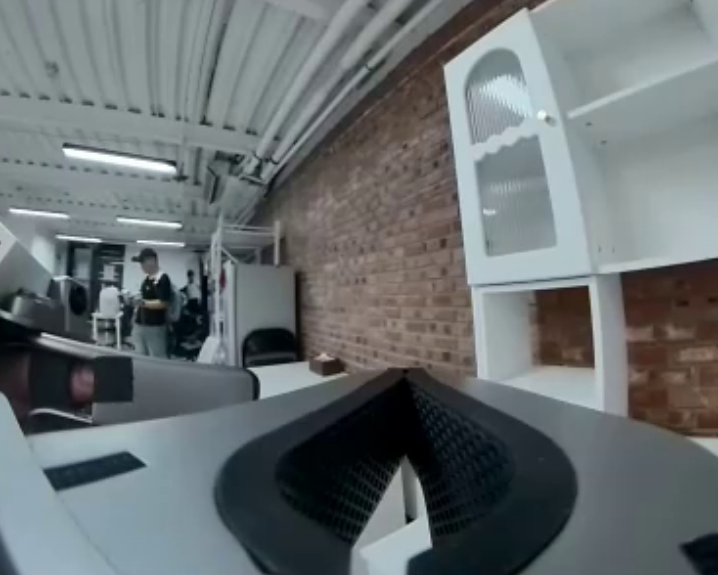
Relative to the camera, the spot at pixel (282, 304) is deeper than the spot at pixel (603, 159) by 79.2 inches.
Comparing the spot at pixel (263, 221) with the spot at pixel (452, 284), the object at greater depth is the spot at pixel (263, 221).
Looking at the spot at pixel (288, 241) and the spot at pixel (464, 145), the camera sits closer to the spot at pixel (464, 145).
